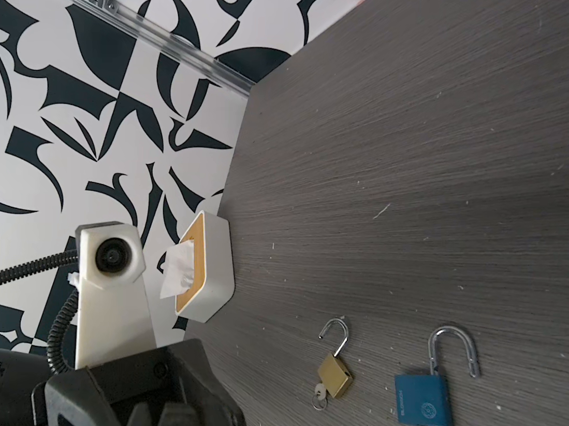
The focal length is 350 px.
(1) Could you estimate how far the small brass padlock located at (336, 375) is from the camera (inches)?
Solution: 15.1 in, roughly.
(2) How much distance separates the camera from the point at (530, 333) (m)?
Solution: The point at (530, 333) sits about 0.296 m away.
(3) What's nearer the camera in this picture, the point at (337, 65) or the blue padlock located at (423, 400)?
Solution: It's the blue padlock located at (423, 400).
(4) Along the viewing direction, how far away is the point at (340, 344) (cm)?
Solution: 40.7 cm, roughly.
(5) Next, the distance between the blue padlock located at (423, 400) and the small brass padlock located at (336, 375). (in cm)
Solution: They're about 9.2 cm apart.
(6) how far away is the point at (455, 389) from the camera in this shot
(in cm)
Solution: Maybe 31.3 cm.
